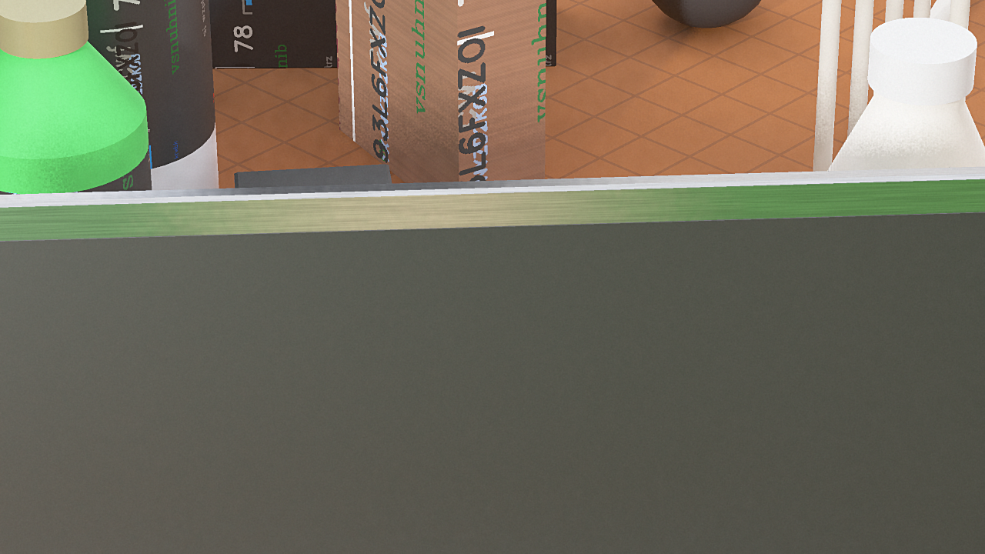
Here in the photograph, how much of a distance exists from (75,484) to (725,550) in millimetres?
156

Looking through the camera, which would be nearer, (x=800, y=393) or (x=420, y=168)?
(x=800, y=393)

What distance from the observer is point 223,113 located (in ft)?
4.061

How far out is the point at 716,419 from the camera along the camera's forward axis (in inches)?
28.89

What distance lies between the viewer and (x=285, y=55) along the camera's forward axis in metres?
1.269

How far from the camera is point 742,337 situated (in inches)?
28.65

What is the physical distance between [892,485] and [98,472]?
18.9 centimetres

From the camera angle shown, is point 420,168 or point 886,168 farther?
point 420,168

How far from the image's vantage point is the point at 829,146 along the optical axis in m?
1.131

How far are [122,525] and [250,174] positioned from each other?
0.400m

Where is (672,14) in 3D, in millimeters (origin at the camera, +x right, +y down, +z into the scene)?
(75, -109, 1288)

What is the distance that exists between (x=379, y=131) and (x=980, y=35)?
27.2 centimetres

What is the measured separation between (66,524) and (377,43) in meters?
0.468

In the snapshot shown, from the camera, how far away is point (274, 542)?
73.7cm

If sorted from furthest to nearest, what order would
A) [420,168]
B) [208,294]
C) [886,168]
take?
[420,168] → [886,168] → [208,294]

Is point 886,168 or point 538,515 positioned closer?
point 538,515

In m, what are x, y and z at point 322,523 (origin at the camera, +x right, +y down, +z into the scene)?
(-0.040, 0.059, 0.736)

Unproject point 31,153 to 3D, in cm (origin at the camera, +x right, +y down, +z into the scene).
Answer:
(-15.0, -4.0, 100.8)

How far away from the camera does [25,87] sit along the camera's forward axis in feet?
3.316

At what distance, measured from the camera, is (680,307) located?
28.53 inches

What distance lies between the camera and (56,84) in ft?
3.318

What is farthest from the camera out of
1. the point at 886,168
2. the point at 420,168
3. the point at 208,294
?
the point at 420,168
